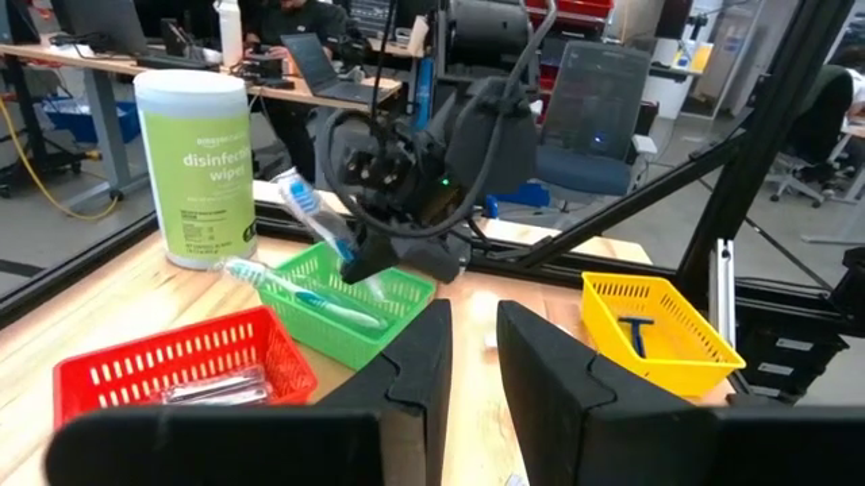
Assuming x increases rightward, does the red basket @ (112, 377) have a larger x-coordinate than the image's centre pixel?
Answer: No
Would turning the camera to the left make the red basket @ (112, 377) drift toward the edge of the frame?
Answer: No
